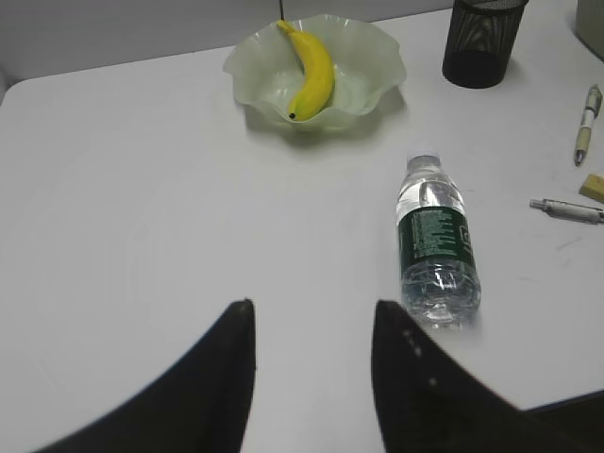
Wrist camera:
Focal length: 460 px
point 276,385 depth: 35.4 centimeters.
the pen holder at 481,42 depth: 54.0 centimeters.
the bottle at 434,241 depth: 36.3 centimeters.
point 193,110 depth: 59.1 centimeters.
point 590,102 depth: 53.4 centimeters.
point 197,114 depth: 58.4 centimeters.
